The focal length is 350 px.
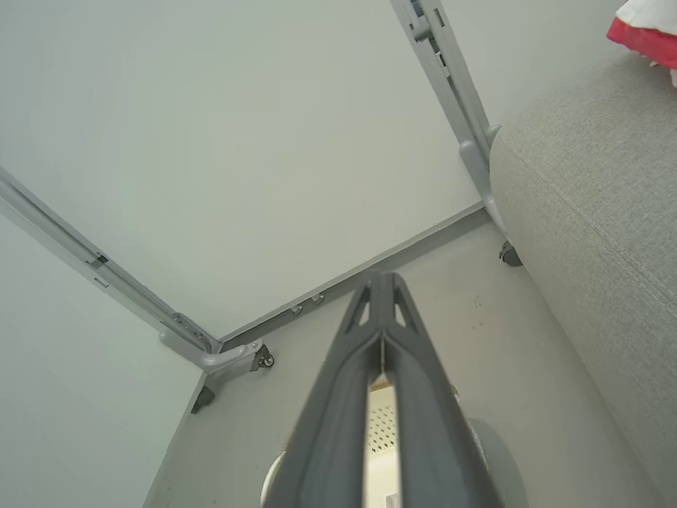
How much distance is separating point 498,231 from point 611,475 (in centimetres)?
55.3

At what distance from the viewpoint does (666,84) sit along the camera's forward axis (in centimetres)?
28.8

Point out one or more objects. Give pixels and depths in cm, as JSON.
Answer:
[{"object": "seat", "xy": [660, 211], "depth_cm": 22.3}]

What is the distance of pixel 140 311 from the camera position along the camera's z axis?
975 millimetres

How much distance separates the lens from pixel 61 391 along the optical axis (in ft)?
2.450

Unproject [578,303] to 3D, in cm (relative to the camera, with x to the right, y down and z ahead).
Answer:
(21.9, 4.5, 29.7)

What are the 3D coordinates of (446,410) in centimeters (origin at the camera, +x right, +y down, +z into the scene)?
(2.0, 2.9, 6.2)

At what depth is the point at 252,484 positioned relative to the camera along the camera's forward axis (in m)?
0.742

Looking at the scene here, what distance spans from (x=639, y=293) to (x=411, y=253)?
75.9 centimetres

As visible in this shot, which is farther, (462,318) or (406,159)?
(406,159)

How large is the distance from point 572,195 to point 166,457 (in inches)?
39.26

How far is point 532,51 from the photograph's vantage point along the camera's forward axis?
25.63 inches

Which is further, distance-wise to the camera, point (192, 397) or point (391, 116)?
point (192, 397)

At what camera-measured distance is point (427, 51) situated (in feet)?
2.219

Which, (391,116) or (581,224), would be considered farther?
(391,116)

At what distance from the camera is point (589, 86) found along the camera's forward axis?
375mm

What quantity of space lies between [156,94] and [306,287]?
589mm

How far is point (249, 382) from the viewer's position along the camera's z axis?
3.356 ft
